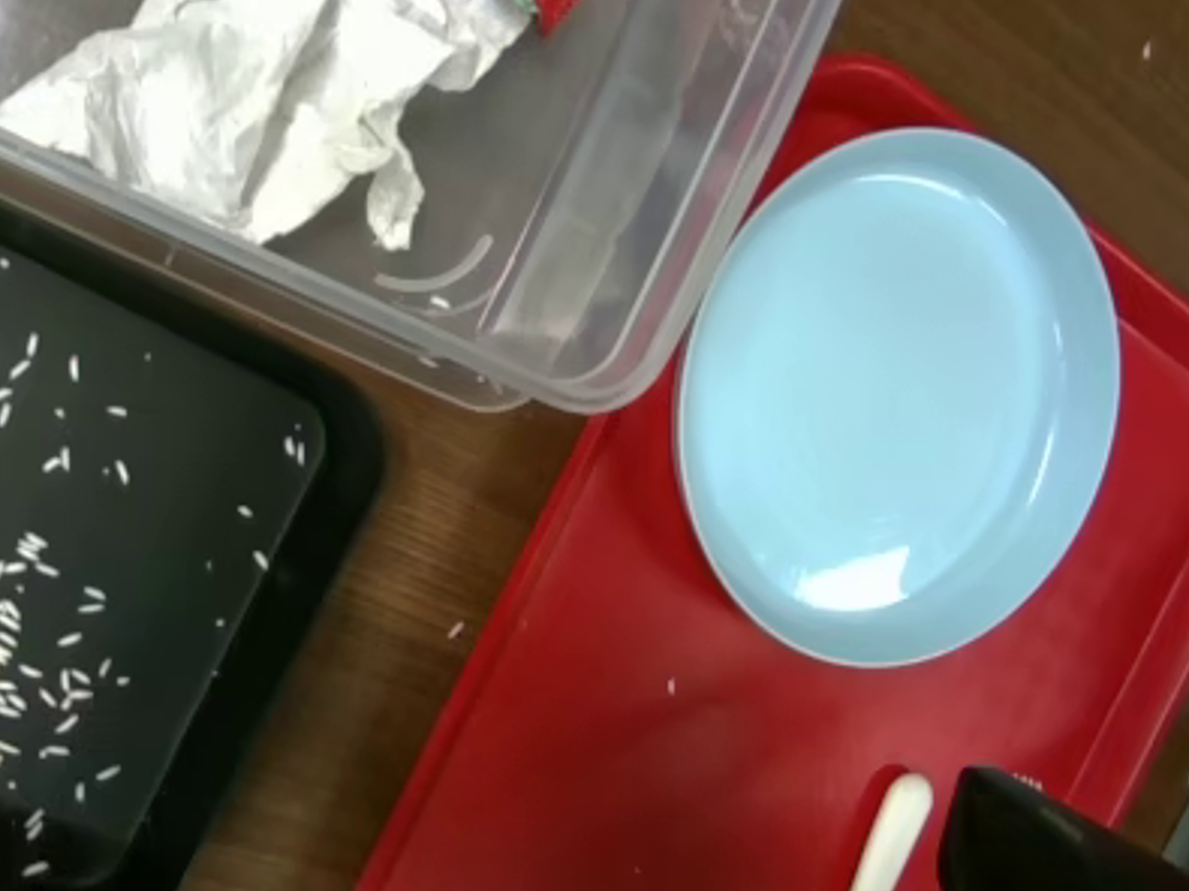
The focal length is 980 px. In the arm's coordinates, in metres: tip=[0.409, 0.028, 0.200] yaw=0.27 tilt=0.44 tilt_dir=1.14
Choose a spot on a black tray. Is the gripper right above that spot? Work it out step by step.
Black tray: pixel (251, 437)
Going straight down, the gripper lands at: (271, 500)
Error right in the picture ~ -0.005 m
Error up in the picture ~ 0.019 m
Picture right, in the arm's axes = (cos(yaw), sin(yaw)) = (cos(0.27), sin(0.27)) = (0.964, 0.267)
Picture up, in the arm's axes = (-sin(yaw), cos(yaw)) = (-0.267, 0.964)
Move = error right * picture right + error up * picture up = -0.005 * (0.964, 0.267) + 0.019 * (-0.267, 0.964) = (-0.010, 0.017) m
Target = tip + move = (0.409, 0.028) + (-0.010, 0.017) = (0.399, 0.045) m
Length of the move = sqrt((-0.010)**2 + 0.017**2) = 0.01972 m
Lined up (within 0.02 m)? 0.01972 < 0.02, so yes
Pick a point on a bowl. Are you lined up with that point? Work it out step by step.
Bowl: pixel (901, 368)
Going straight down, the gripper lands at: (271, 500)
Error right in the picture ~ 0.225 m
Error up in the picture ~ 0.041 m
Picture right, in the arm's axes = (cos(yaw), sin(yaw)) = (cos(0.27), sin(0.27)) = (0.964, 0.267)
Picture up, in the arm's axes = (-sin(yaw), cos(yaw)) = (-0.267, 0.964)
Move = error right * picture right + error up * picture up = 0.225 * (0.964, 0.267) + 0.041 * (-0.267, 0.964) = (0.206, 0.100) m
Target = tip + move = (0.409, 0.028) + (0.206, 0.100) = (0.615, 0.128) m
Length of the move = sqrt(0.206**2 + 0.100**2) = 0.229 m
Lined up (within 0.02 m)? 0.229 >= 0.02, so no
